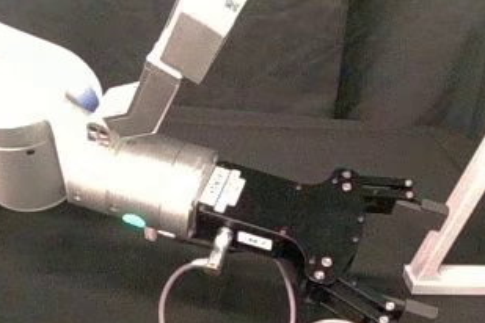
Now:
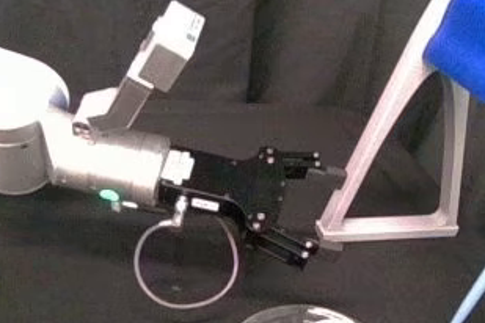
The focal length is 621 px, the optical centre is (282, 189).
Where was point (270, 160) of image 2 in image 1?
[347, 187]
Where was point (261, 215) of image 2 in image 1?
[327, 261]
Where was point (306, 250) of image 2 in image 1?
[386, 313]
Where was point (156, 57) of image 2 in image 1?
[181, 32]
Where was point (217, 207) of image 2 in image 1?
[270, 245]
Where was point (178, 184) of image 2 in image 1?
[220, 211]
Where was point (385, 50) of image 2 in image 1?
out of view
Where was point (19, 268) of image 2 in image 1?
[34, 301]
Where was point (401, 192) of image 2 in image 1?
out of view
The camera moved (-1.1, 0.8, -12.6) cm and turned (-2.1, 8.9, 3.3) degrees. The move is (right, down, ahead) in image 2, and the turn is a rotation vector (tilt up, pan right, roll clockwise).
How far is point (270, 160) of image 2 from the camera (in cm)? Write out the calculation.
In image 1: (347, 187)
Lens distortion: small
With the camera's turn undone = (347, 187) rotated by (2.1, -8.9, -3.3) degrees = (249, 163)
Parallax in x = 249 − 270 = -21 px
Pixels from centre = 249 − 282 = -33 px
Depth = (focal length × move right − pixels from centre × move ahead) / parallax = (621 × (-1.1) − (-33) × (-12.6)) / (-21) = (-683.1 − 415.8) / (-21) = -1098.9 / (-21) = 52.3 cm
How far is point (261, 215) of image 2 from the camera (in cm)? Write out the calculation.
In image 1: (327, 261)
Lens distortion: small
With the camera's turn undone = (327, 261) rotated by (2.1, -8.9, -3.3) degrees = (234, 238)
Parallax in x = 234 − 261 = -27 px
Pixels from centre = 234 − 282 = -48 px
Depth = (focal length × move right − pixels from centre × move ahead) / parallax = (621 × (-1.1) − (-48) × (-12.6)) / (-27) = (-683.1 − 604.8) / (-27) = -1287.9 / (-27) = 47.7 cm
